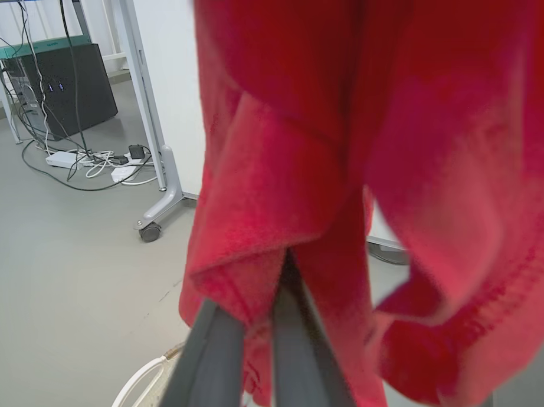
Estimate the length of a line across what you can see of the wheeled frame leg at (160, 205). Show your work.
Real size ≈ 26.0 cm
Endpoints: (149, 241), (175, 163)
Apparent size = √((175 − 149)² + (241 − 163)²) = 82 px
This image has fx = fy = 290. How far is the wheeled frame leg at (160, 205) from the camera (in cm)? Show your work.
Distance = focal length × real size / apparent size = 290 × 26.0 / 82 = 92.0 cm
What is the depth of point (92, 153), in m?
1.434
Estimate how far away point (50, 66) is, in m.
1.456
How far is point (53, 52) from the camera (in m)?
1.454
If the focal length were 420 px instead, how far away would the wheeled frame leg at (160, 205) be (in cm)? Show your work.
Distance = focal length × real size / apparent size = 420 × 26.0 / 82 = 133.2 cm
